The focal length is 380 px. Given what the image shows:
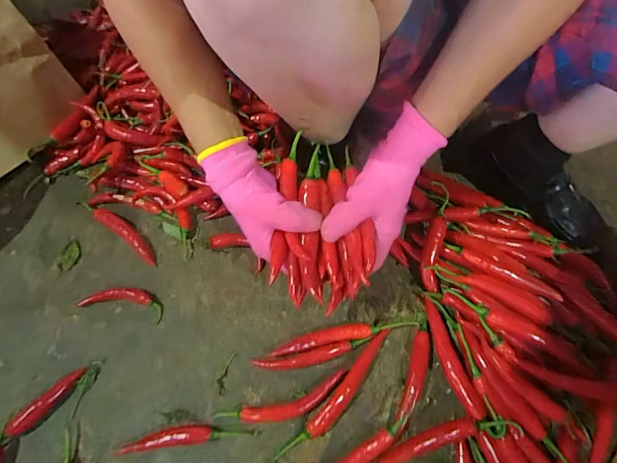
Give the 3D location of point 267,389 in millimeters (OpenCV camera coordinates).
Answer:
(-48, 190, 460)

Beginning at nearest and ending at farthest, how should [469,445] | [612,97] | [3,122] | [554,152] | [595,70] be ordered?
[595,70] < [612,97] < [469,445] < [554,152] < [3,122]

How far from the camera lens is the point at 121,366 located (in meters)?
0.483

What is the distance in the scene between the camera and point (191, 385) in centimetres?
46.4

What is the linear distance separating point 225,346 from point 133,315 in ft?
0.421

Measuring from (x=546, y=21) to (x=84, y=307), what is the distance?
0.593 m

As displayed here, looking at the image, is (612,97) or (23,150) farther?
(23,150)

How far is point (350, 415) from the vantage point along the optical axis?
43.8 centimetres

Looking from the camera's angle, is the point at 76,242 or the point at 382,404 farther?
the point at 76,242

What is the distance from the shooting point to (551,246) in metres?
0.464

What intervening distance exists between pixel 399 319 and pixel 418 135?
24.8cm

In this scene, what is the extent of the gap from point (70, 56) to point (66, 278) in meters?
0.474

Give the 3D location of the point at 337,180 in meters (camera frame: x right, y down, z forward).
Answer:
(0.032, -0.055, 0.402)

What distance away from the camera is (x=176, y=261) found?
54.2 cm

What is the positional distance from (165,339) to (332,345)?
21.1 centimetres

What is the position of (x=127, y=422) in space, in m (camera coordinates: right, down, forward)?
(-0.207, 0.220, 0.454)

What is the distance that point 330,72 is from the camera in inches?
11.06

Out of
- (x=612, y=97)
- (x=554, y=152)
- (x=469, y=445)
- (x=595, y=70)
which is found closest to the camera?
(x=595, y=70)

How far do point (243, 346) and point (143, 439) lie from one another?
0.473ft

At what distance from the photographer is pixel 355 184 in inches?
14.26

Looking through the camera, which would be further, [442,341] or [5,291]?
[5,291]

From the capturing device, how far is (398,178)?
355 mm

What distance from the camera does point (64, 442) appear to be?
0.444 metres
